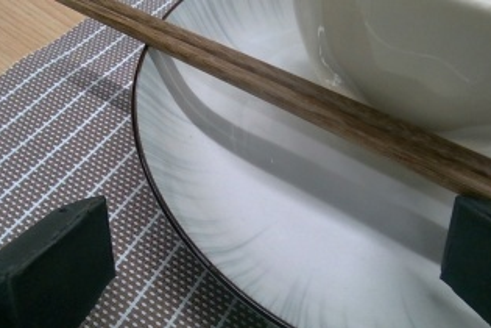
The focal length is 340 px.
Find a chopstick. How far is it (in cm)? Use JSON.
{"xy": [473, 175], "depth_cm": 7.7}
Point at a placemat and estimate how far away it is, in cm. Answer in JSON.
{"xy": [28, 150], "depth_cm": 13.1}
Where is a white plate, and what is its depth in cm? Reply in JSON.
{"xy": [314, 224], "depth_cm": 11.1}
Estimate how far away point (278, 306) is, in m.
0.077
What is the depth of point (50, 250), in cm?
6.3
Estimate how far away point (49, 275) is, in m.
0.063
